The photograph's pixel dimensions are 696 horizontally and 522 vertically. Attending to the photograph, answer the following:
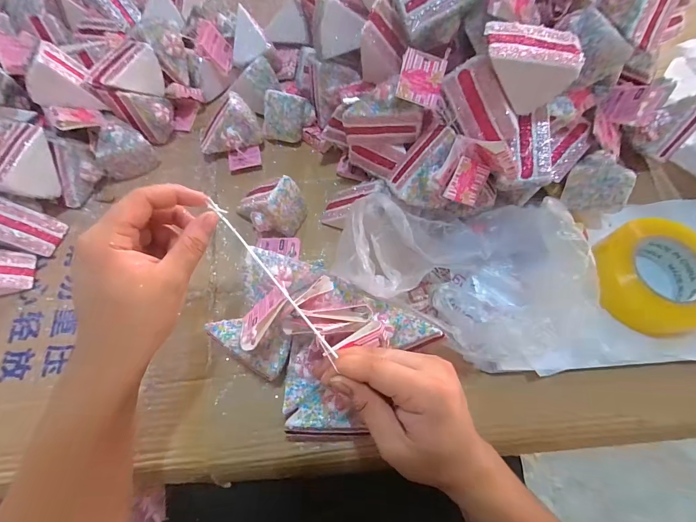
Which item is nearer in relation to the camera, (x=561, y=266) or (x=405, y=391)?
(x=405, y=391)

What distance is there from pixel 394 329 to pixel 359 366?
9.0cm

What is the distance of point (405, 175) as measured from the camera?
1.247 feet

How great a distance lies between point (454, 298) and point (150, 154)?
466 millimetres

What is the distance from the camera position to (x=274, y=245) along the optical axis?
0.436 metres

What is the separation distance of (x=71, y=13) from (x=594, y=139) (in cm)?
80.7

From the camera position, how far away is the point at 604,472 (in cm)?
90.5

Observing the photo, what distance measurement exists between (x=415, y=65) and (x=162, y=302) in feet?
1.075

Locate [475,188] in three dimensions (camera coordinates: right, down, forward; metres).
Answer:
(0.142, -0.081, 0.375)

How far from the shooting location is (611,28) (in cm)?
31.7

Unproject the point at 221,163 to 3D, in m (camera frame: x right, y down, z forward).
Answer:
(-0.191, -0.148, 0.504)

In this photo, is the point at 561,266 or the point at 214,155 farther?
the point at 214,155

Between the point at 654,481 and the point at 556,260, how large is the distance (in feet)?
3.332

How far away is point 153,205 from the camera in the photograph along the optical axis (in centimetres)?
25.3

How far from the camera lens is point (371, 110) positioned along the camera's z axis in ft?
1.232

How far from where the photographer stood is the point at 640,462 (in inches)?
35.01

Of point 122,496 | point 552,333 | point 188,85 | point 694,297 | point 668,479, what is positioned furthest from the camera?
point 668,479

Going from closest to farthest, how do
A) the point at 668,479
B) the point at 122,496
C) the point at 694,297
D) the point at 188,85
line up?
the point at 122,496, the point at 694,297, the point at 188,85, the point at 668,479

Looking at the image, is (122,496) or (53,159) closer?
(122,496)

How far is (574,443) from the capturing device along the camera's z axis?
1.252 feet

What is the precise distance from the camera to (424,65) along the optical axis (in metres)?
0.350

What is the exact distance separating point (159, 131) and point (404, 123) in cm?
36.2

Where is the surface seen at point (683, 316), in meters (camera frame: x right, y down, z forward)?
(0.340, 0.056, 0.340)
